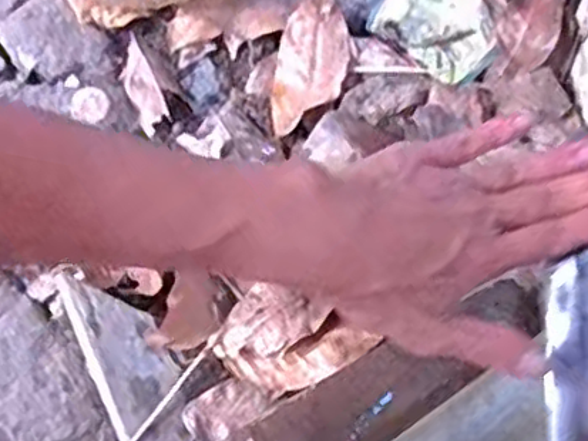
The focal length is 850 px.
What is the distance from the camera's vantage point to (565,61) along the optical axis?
51.6cm

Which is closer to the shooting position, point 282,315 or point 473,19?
point 282,315

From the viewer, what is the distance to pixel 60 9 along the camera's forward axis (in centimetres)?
57.0

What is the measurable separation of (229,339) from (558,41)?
0.266m

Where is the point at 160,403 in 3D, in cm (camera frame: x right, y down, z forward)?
(-7.5, 10.3, 47.6)

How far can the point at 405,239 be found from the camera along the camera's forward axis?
372 mm

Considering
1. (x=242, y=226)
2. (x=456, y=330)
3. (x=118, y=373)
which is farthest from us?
(x=118, y=373)

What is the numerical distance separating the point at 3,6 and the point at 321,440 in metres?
0.356

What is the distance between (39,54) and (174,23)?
0.295ft

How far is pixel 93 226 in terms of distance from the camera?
0.308 meters

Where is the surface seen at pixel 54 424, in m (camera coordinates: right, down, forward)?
(-0.140, 0.120, 0.502)

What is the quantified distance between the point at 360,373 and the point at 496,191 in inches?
4.77

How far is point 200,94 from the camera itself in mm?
561

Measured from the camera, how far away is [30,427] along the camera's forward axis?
501 millimetres

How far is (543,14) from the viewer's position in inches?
20.05

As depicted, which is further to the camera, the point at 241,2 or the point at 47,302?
the point at 241,2

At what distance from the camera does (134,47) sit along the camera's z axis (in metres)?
0.558

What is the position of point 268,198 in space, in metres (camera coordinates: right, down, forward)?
(-0.010, -0.009, 0.342)

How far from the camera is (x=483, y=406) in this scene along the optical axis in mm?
416

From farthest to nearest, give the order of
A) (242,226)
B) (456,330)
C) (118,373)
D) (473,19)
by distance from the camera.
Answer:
(473,19), (118,373), (456,330), (242,226)

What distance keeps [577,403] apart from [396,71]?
0.241 m

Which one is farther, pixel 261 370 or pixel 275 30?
pixel 275 30

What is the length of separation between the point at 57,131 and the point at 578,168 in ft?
0.832
